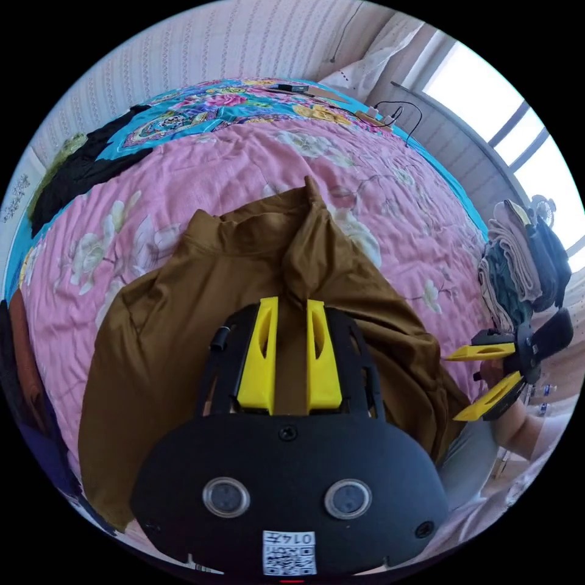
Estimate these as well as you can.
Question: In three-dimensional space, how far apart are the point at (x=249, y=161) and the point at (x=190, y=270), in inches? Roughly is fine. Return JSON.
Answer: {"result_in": 9}

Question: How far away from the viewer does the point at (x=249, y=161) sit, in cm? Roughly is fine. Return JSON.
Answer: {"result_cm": 24}

